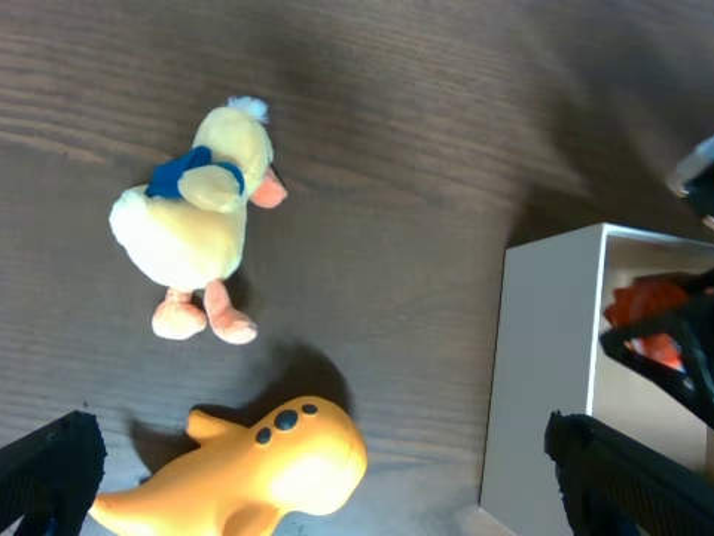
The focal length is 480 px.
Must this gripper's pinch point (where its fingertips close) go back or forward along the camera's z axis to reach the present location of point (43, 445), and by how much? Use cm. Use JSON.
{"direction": "back", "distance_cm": 2.0}

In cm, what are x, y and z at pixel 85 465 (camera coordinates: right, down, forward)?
(-5.1, 3.7, 8.7)

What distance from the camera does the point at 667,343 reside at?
26.1 cm

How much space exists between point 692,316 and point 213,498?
24.8cm

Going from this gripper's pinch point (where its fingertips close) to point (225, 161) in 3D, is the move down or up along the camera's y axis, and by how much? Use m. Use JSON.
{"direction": "up", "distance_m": 0.095}

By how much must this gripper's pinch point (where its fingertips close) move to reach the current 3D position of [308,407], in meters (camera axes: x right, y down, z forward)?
(-0.020, 0.045, 0.178)

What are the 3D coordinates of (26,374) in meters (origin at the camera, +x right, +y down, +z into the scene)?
(-0.205, 0.066, 0.283)

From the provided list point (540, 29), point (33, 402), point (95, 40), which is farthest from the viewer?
point (540, 29)

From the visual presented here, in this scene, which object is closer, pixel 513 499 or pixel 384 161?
pixel 513 499

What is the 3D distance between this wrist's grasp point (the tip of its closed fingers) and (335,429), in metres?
0.182

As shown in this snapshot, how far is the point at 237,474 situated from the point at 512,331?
20.1cm

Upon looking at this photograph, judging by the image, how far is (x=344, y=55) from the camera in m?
0.357

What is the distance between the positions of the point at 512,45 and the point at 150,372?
0.365m

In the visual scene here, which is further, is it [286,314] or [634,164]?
[634,164]

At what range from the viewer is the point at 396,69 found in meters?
0.366

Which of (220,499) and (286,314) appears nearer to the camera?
(220,499)

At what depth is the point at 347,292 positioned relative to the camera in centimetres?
33.8

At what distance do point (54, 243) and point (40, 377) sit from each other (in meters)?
0.084

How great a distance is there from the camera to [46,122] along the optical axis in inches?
11.89

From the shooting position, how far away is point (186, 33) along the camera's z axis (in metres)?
0.331

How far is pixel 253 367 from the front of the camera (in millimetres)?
317

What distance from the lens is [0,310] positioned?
28.3 centimetres

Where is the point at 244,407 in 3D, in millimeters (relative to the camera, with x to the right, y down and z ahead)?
(-74, 91, 312)

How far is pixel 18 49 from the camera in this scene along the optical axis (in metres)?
0.303

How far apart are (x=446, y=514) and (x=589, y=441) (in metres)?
0.289

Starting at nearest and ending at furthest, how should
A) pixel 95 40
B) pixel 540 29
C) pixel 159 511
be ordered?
pixel 159 511 → pixel 95 40 → pixel 540 29

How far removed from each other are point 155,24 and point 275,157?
12.5 centimetres
